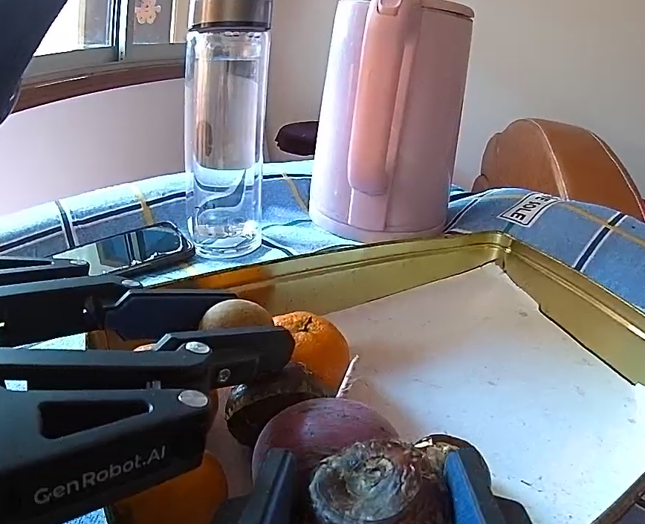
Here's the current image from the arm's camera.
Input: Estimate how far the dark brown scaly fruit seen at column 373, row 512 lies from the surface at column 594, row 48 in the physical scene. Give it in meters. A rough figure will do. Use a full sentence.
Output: The surface at column 594, row 48 and the dark brown scaly fruit seen at column 373, row 512 are 2.60 meters apart.
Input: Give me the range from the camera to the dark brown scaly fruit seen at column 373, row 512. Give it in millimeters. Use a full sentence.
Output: The dark brown scaly fruit seen at column 373, row 512 lies at roughly 94 millimeters from the camera.
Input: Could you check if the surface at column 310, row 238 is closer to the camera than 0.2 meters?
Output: Nope.
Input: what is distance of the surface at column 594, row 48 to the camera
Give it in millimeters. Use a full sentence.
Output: The camera sees the surface at column 594, row 48 at a depth of 1919 millimeters.
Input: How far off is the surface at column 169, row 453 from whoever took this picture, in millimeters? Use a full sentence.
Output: Along the camera's viewing axis, the surface at column 169, row 453 is 92 millimeters out.
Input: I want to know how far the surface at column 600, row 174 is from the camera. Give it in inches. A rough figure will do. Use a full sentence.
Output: The camera is separated from the surface at column 600, row 174 by 44 inches.
